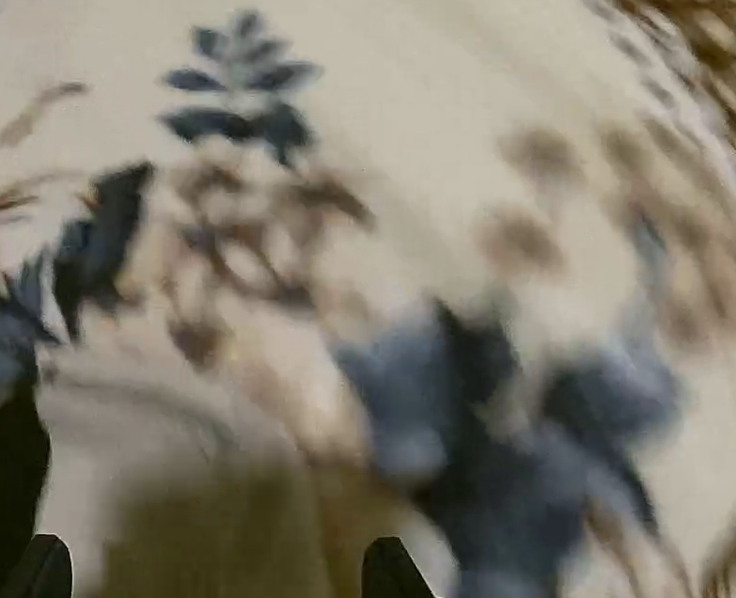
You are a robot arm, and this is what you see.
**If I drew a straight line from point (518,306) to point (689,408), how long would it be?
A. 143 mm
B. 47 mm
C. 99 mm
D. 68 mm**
D. 68 mm

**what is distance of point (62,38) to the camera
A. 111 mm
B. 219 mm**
B. 219 mm

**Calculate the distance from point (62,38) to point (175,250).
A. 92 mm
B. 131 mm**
B. 131 mm

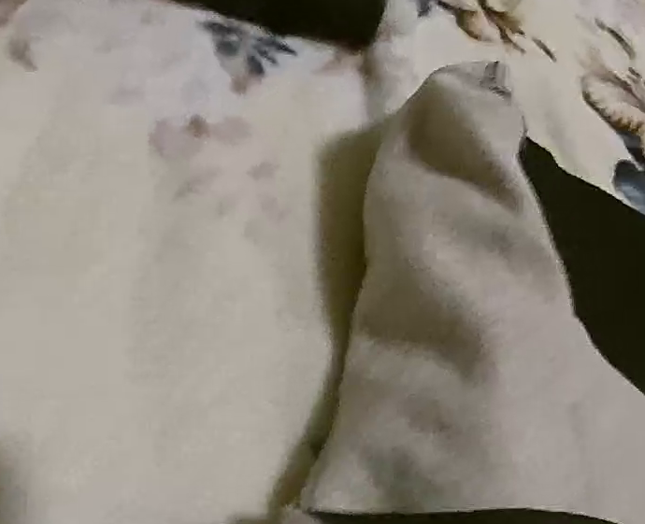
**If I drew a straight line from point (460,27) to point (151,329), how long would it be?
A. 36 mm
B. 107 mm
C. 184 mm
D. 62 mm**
C. 184 mm

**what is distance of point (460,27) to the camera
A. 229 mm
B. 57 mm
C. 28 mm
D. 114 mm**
A. 229 mm

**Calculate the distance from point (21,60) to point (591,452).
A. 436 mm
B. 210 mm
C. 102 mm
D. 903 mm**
B. 210 mm

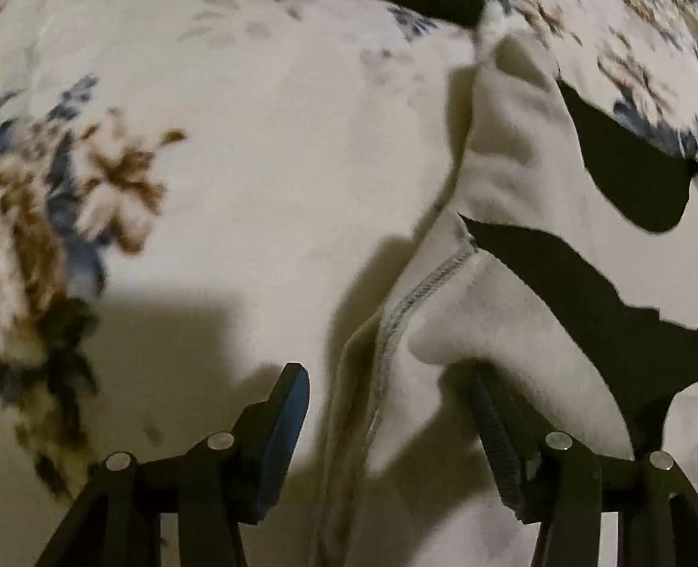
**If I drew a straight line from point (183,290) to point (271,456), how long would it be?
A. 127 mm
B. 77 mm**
B. 77 mm

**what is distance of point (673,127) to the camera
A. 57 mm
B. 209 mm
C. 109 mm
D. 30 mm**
B. 209 mm

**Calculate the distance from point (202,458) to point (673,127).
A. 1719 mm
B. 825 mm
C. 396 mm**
C. 396 mm

